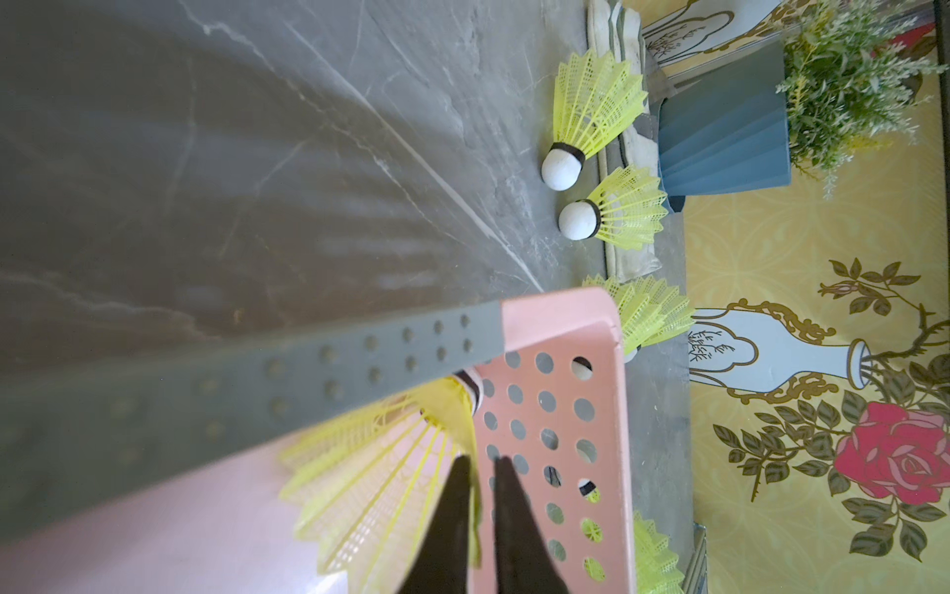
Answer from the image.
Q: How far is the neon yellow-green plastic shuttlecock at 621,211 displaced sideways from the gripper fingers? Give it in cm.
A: 10.8 right
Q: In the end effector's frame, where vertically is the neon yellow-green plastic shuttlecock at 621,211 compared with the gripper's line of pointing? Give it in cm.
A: 2.4 up
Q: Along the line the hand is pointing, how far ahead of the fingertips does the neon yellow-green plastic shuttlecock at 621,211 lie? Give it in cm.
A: 18.2
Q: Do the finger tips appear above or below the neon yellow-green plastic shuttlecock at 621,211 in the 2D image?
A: below
